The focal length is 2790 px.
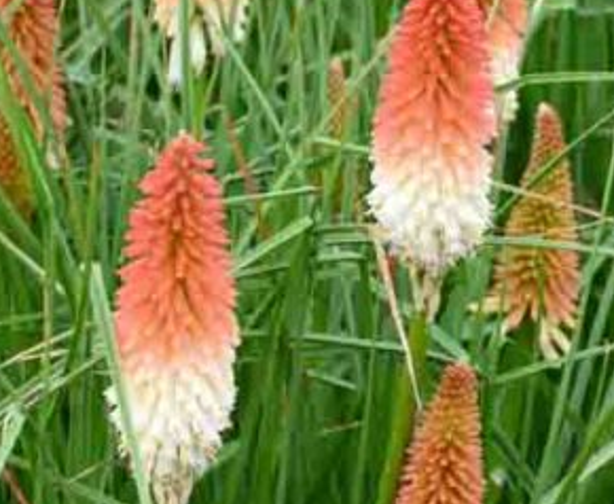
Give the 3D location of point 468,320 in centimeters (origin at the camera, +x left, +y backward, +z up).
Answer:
(-22, -373, -9)

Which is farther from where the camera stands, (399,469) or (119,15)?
(119,15)

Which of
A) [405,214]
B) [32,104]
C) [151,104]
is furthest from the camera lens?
[151,104]

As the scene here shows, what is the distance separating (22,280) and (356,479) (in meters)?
0.56

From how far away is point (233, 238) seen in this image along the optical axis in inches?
145

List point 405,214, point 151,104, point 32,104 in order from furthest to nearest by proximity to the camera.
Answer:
point 151,104 > point 32,104 > point 405,214

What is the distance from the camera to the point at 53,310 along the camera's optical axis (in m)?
3.49

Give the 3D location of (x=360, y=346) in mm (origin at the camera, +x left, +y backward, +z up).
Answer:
(-63, -3276, -110)

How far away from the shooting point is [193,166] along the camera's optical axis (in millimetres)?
2620

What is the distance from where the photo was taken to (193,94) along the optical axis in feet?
10.9

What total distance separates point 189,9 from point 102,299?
24.2 inches

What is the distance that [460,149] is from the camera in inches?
109

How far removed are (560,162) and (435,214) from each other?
0.55 meters

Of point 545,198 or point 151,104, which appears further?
point 151,104

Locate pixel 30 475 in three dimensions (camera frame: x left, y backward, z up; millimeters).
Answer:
(329, -3336, -266)

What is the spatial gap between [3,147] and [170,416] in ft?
3.05

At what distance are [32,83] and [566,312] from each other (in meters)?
0.70

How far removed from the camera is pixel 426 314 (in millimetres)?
2881

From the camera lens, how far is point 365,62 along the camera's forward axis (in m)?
3.80

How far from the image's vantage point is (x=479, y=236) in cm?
284

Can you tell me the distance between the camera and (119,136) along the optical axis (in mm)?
3972

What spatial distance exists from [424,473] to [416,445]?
0.12 feet

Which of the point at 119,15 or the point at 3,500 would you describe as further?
the point at 119,15
